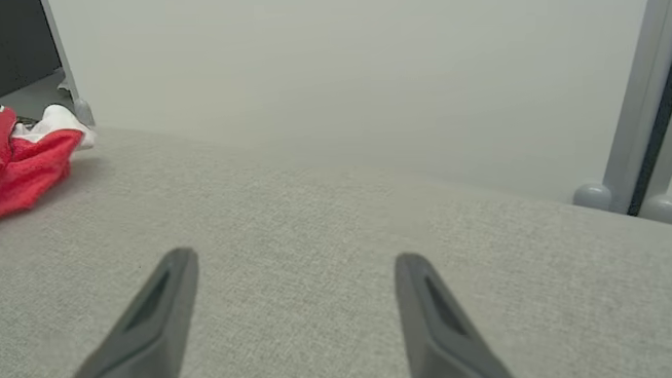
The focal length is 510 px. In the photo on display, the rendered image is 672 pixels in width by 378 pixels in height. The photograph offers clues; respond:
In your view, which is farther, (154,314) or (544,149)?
(544,149)

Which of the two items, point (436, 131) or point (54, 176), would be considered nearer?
point (54, 176)

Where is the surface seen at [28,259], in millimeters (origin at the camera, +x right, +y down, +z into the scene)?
(-199, 45, 309)

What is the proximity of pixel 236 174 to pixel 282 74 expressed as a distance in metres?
0.389

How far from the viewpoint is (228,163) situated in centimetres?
44.6

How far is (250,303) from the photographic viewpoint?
0.259 m

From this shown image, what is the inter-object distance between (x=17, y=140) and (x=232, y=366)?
283mm

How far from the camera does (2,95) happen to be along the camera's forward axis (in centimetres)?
191.9

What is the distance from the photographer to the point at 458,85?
646 millimetres

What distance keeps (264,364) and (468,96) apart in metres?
0.506

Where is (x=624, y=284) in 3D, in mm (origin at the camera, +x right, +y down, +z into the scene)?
(151, 50, 267)

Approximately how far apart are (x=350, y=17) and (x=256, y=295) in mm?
504

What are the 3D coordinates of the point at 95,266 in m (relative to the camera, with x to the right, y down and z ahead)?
(-0.148, 0.047, 0.298)

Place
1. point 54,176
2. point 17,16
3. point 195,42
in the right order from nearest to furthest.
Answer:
point 54,176 → point 195,42 → point 17,16

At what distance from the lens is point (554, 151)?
622 millimetres

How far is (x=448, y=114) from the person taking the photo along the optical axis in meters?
0.669

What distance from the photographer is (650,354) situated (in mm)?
220

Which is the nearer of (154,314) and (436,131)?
(154,314)

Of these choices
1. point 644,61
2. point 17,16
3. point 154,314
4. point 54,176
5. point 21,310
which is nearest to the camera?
point 154,314

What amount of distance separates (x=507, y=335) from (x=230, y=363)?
12.8cm

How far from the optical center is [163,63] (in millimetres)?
897

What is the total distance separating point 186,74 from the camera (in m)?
0.878

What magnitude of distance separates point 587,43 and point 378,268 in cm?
41.7
